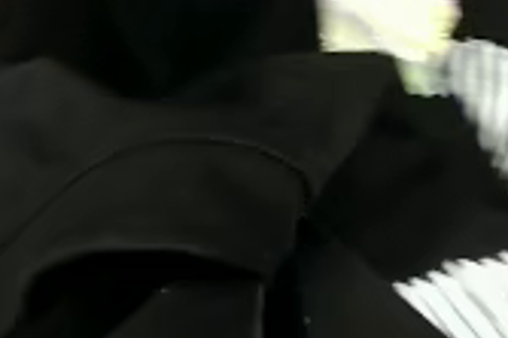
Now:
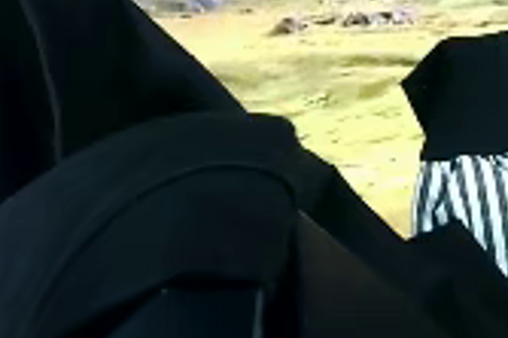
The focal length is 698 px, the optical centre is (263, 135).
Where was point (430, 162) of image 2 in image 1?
[454, 42]
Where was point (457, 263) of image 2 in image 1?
[449, 127]
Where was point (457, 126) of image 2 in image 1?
[488, 16]
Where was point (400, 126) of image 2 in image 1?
[438, 5]
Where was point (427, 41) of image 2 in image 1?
out of view
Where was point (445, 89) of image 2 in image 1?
out of view
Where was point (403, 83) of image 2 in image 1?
out of view
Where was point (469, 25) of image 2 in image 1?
out of view
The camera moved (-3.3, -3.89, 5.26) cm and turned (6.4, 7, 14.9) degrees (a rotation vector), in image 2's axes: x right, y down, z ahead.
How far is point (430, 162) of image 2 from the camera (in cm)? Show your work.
Match in image 1: (454, 42)
Lens distortion: small
With the camera's turn undone = (454, 42) rotated by (-6.4, -7, -14.9) degrees = (345, 88)
Disparity in x = 345 - 430 = -85 px
Pixels from centre = 345 - 263 = 82 px
Depth = (focal length × move right - pixels from centre × move ahead) / disparity = (698 × (-3.3) - 82 × 5.26) / (-85) = (-2303.4 - 431.32) / (-85) = -2734.72 / (-85) = 32.2 cm
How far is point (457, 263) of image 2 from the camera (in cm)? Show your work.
Match in image 1: (449, 127)
Lens distortion: small
With the camera's turn undone = (449, 127) rotated by (-6.4, -7, -14.9) degrees = (363, 168)
Disparity in y = 168 - 263 = -95 px
Pixels from centre = 168 - 135 = 33 px
Depth = (focal length × move down - pixels from centre × move ahead) / disparity = (698 × (-3.89) - 33 × 5.26) / (-95) = (-2715.22 - 173.58) / (-95) = -2888.8 / (-95) = 30.4 cm
